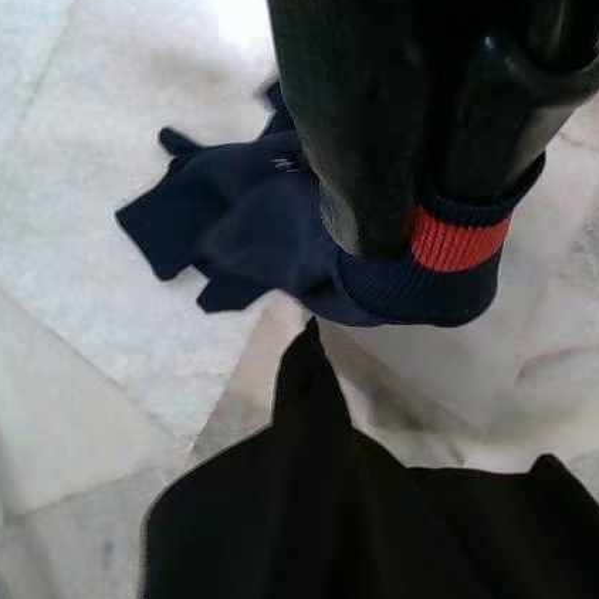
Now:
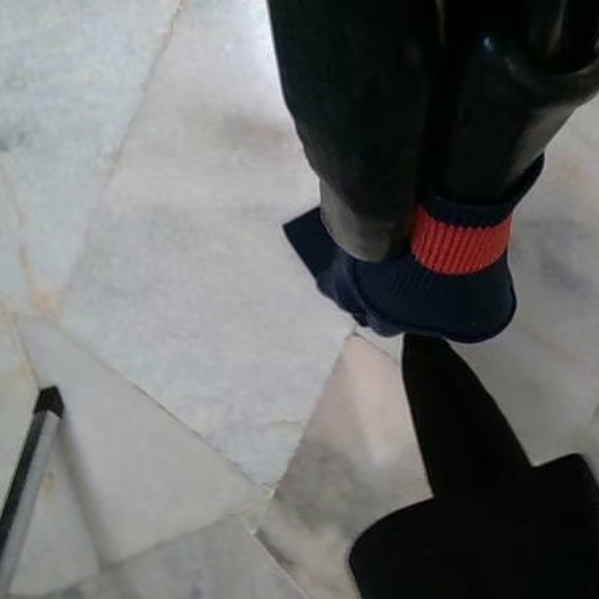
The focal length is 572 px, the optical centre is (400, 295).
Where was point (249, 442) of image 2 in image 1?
[168, 392]
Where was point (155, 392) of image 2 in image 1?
[71, 337]
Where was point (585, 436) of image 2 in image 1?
[508, 400]
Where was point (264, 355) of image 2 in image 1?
[188, 303]
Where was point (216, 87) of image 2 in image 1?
[148, 21]
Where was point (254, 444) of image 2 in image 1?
[174, 395]
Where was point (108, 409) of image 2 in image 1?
[19, 353]
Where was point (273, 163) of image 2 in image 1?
[204, 105]
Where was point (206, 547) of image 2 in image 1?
[120, 499]
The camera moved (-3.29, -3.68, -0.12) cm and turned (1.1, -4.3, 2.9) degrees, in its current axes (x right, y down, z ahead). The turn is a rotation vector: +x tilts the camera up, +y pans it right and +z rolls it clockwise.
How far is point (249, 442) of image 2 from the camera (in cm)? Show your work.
Same point in image 1: (168, 392)
Lens distortion: small
Without the rotation = (168, 392) rotated by (-1.1, 4.3, -2.9) degrees = (221, 411)
Disparity in y = 411 − 442 = -31 px
Pixels from centre = 411 − 295 = 116 px
Depth = (focal length × move down − pixels from centre × move ahead) ÷ disparity = (572 × (-3.68) − 116 × (-0.12)) ÷ (-31) = (-2104.96 − (-13.92)) ÷ (-31) = -2091.04 ÷ (-31) = 67.5 cm
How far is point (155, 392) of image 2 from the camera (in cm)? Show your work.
Same point in image 1: (71, 337)
Lens distortion: small
Without the rotation = (71, 337) rotated by (-1.1, 4.3, -2.9) degrees = (128, 361)
Disparity in y = 361 − 392 = -31 px
Pixels from centre = 361 − 295 = 66 px
Depth = (focal length × move down − pixels from centre × move ahead) ÷ disparity = (572 × (-3.68) − 66 × (-0.12)) ÷ (-31) = (-2104.96 − (-7.92)) ÷ (-31) = -2097.04 ÷ (-31) = 67.6 cm
